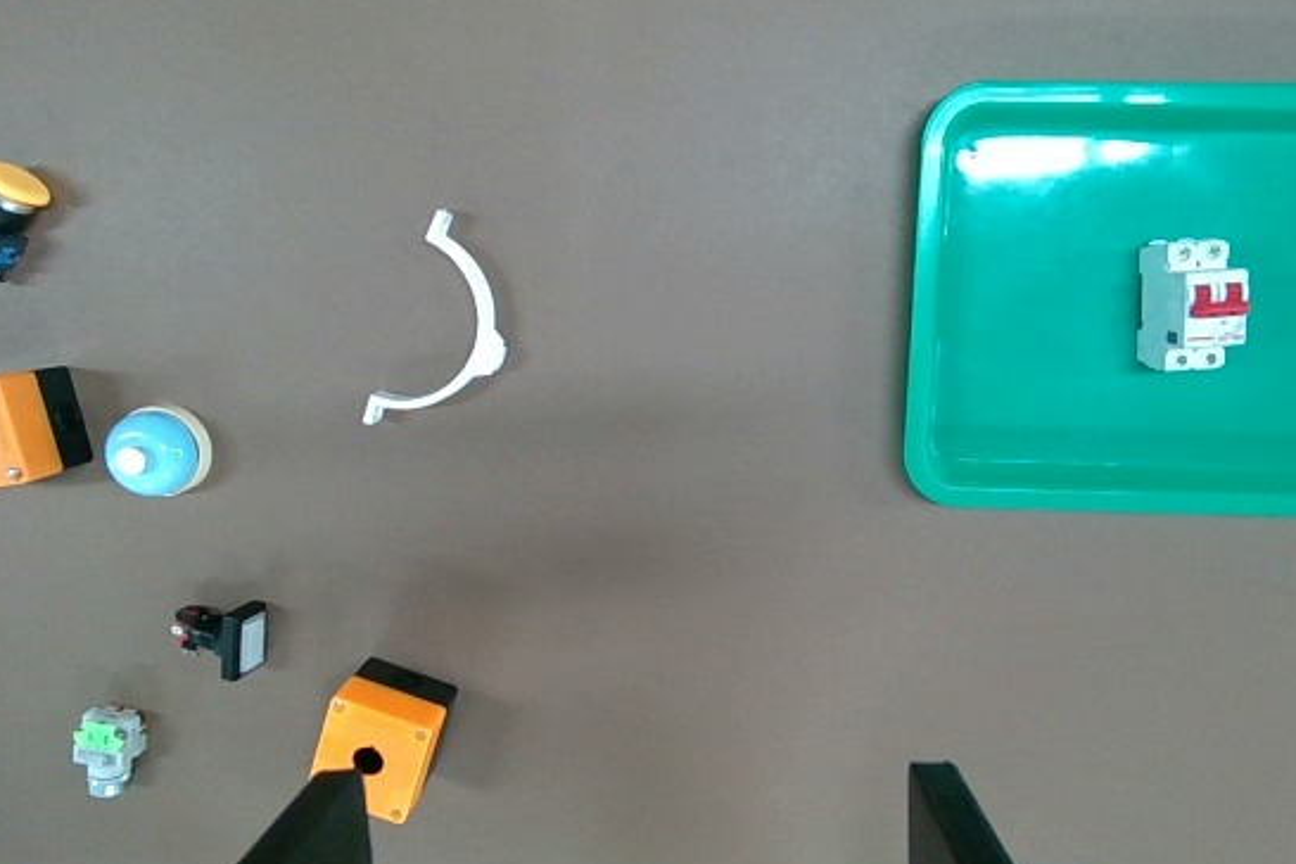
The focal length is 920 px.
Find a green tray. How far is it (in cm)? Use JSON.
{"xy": [1050, 181], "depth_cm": 58.2}
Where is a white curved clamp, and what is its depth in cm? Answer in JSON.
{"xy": [490, 350], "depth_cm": 60.5}
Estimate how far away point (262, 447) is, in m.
0.649
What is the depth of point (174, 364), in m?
0.640
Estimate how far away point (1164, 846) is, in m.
0.674
